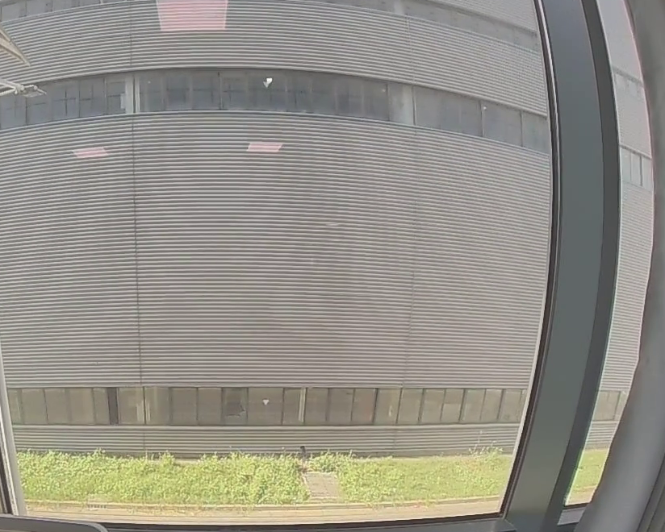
What's the camera depth reading for point (245,280)? Measure in cm. Just the number.

92.2

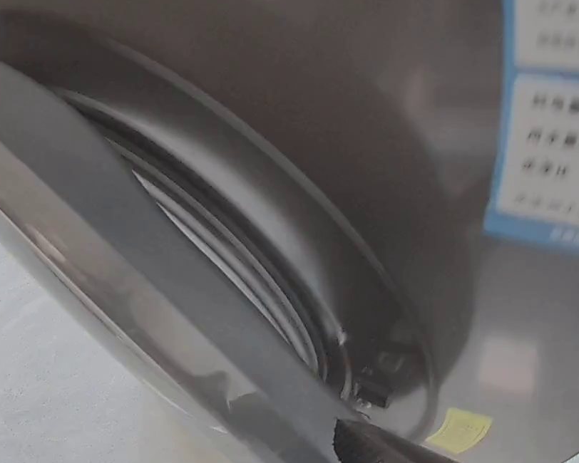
What's the camera depth reading for point (282,150)? Measure in cm. Just the number.

9.7

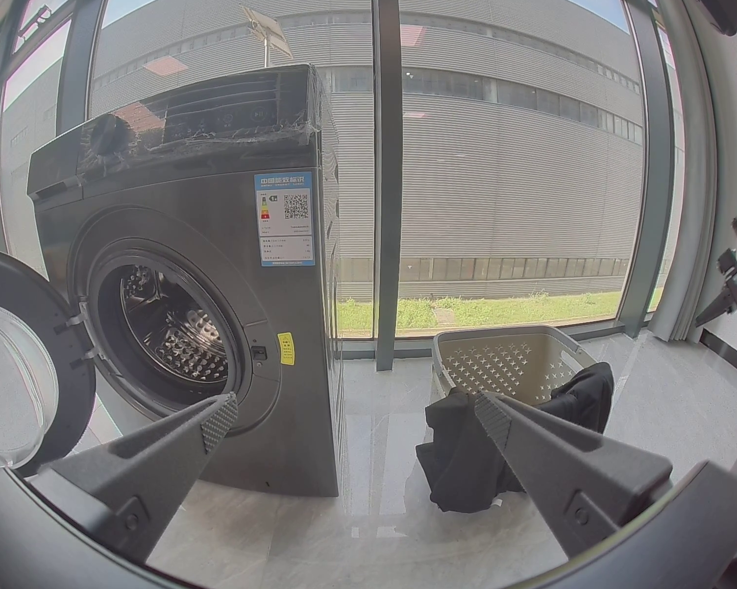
What's the camera depth reading for point (422,458)? Measure in cm. Just the number.

53.1

